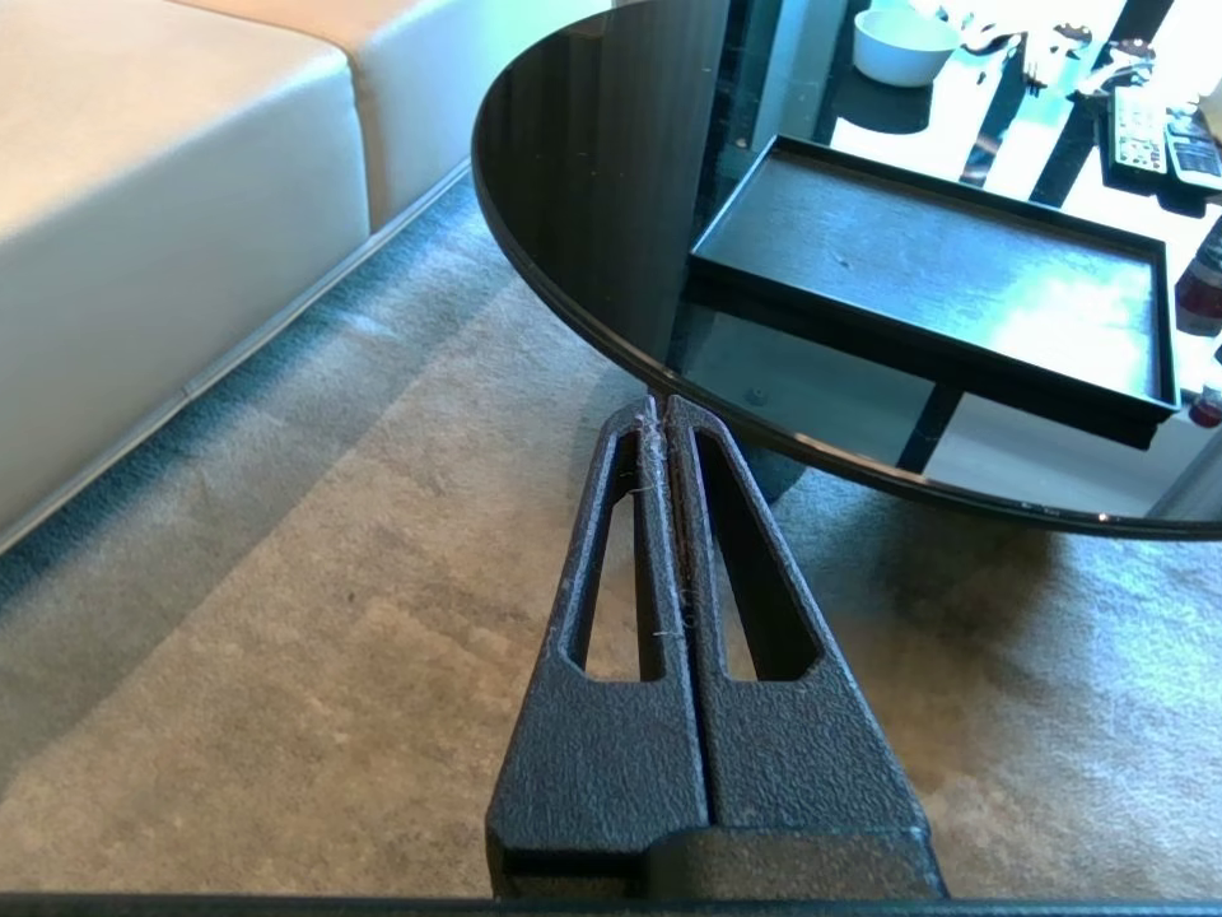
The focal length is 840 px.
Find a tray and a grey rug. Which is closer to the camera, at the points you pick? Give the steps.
Tray: pixel (942, 278), depth ≈ 66.4 cm
Grey rug: pixel (196, 708), depth ≈ 84.8 cm
Depths: 66.4 < 84.8
Closer to the camera: tray
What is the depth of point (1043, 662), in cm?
94.4
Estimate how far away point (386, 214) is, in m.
1.217
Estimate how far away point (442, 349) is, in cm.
124.3
